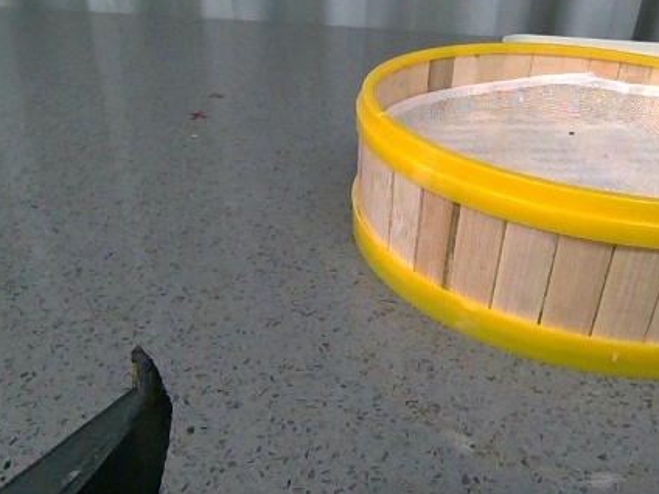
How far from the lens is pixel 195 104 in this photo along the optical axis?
18.52 inches

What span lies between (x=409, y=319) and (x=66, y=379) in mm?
124

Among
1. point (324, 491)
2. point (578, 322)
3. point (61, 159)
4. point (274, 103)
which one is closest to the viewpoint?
point (324, 491)

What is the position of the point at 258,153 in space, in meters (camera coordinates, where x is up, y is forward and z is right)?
(0.058, 0.389, -0.043)

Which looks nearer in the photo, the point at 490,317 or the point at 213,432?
the point at 213,432

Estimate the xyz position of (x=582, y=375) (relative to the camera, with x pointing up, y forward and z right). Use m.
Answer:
(-0.046, 0.213, 0.090)

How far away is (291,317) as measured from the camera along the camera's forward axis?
0.241 m

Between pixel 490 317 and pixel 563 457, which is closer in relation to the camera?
pixel 563 457

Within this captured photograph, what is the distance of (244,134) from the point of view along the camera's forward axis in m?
0.416

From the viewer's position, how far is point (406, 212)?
0.235m

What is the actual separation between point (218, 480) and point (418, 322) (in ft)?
0.328

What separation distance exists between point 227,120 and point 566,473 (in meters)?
0.337

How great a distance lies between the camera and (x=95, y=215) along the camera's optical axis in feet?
1.027

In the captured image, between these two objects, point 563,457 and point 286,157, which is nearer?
point 563,457

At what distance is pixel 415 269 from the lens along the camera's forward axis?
239mm

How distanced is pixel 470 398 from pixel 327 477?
0.188ft

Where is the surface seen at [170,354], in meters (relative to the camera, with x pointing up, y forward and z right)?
(-0.038, 0.221, -0.056)

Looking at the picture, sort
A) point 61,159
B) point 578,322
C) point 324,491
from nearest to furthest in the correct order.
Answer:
point 324,491, point 578,322, point 61,159

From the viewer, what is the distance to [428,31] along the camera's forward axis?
0.742 metres

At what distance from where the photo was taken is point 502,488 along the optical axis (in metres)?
0.170

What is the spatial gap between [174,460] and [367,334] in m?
0.084

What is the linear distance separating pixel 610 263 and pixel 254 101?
34.3cm

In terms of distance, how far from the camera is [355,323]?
0.238m
